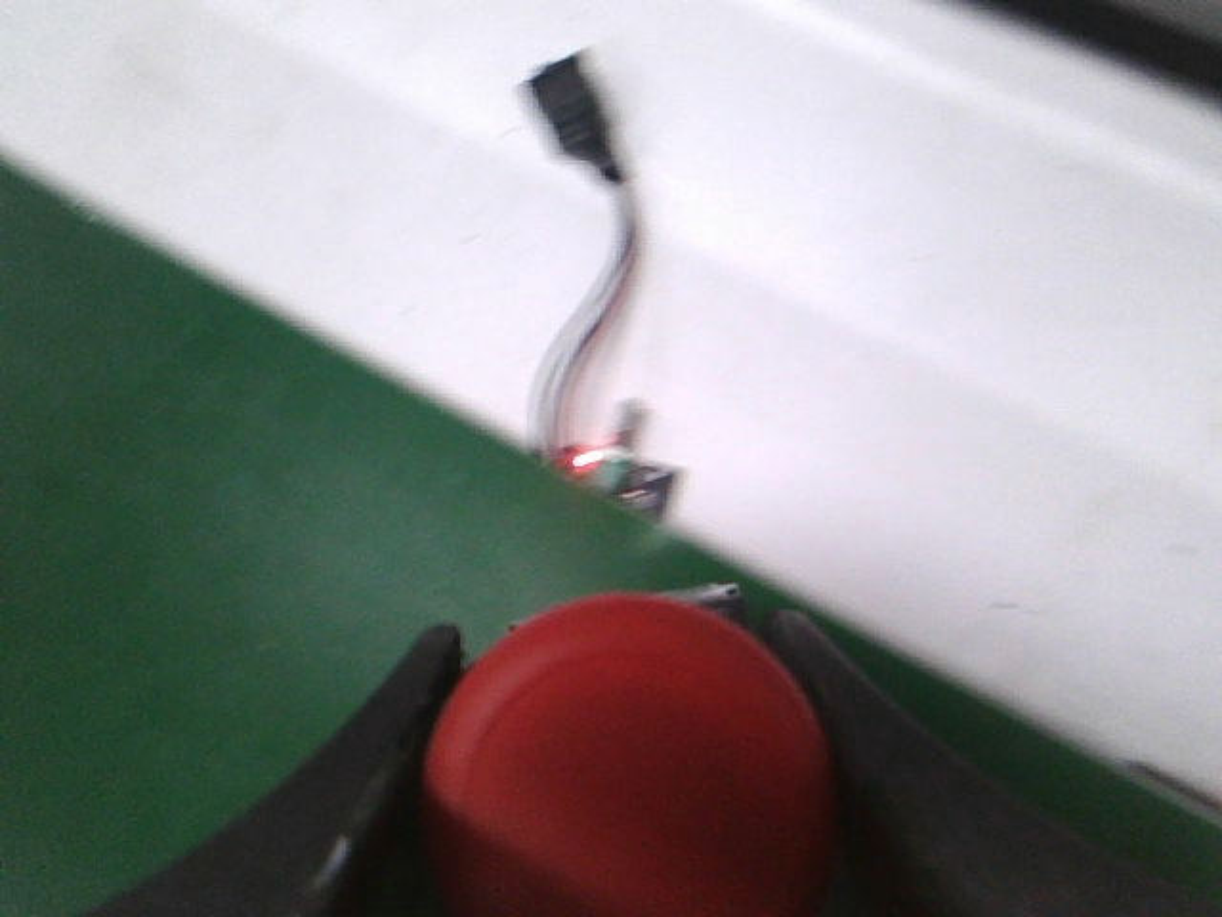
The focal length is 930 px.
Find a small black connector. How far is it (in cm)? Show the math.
Pixel: (562, 90)
Opposite edges: (551, 63), (594, 165)
Size in the image = √((594 - 551)² + (165 - 63)²) = 111 px
Real size ≈ 3.2 cm
Distance from the camera = focal length · real size / size in the image = 930 · 3.2 / 111 = 26.8 cm
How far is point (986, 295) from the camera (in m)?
0.264
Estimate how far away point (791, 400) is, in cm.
26.5
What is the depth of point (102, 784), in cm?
20.9
